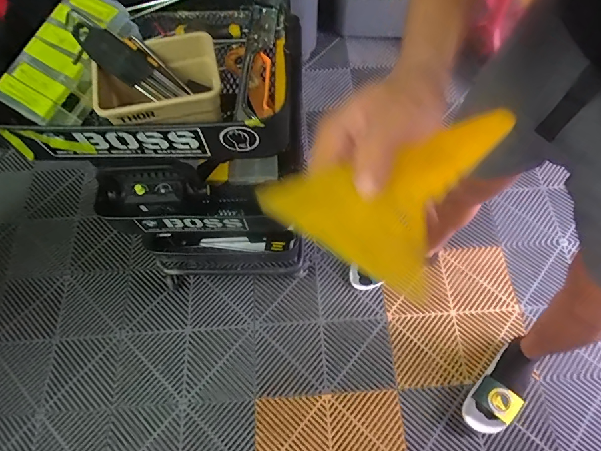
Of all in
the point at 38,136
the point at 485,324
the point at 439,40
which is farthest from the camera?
the point at 485,324

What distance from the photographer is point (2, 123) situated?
0.472 meters

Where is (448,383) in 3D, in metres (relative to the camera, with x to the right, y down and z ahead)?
(0.413, 0.439, 1.055)

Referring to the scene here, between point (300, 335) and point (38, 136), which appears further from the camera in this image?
point (300, 335)

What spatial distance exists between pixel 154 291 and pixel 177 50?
0.839 meters

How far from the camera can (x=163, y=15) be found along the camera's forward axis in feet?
2.098

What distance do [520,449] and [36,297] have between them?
1444 millimetres

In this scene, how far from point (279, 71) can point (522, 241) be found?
101.2cm

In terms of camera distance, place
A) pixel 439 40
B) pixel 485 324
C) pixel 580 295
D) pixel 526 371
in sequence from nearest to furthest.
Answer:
1. pixel 439 40
2. pixel 580 295
3. pixel 526 371
4. pixel 485 324

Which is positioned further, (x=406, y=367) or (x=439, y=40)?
(x=406, y=367)

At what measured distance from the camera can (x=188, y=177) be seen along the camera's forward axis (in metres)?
0.759

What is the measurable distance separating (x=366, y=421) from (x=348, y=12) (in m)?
1.457

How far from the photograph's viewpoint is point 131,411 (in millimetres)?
1033

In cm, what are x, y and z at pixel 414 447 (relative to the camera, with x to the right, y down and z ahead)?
(29.9, 58.5, 99.7)

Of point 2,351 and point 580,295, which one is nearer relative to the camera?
point 580,295

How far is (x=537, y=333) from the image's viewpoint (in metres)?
0.896

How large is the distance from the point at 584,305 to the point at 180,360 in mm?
968

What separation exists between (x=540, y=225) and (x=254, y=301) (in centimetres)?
94.8

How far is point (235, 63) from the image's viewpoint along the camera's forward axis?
59.8cm

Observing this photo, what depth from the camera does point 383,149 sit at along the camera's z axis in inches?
9.32

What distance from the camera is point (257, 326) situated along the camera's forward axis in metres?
1.116

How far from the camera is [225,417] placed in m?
1.024

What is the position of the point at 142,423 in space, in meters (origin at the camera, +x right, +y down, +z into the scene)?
(-0.425, 0.533, 1.020)
